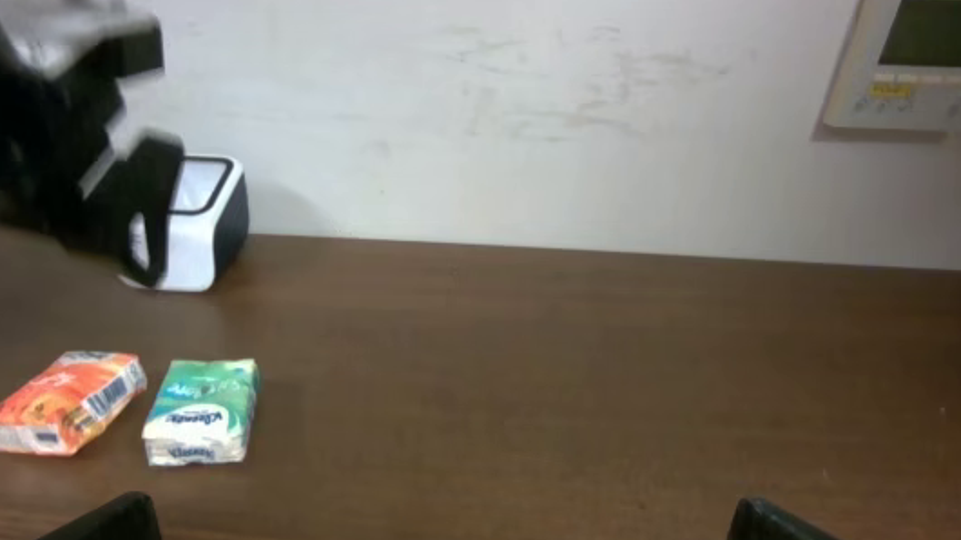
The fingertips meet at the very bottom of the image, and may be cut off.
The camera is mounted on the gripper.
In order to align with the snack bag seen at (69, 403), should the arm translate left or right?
left

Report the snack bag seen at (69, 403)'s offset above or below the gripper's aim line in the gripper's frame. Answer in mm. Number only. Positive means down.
115

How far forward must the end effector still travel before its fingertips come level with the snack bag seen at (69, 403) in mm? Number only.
208

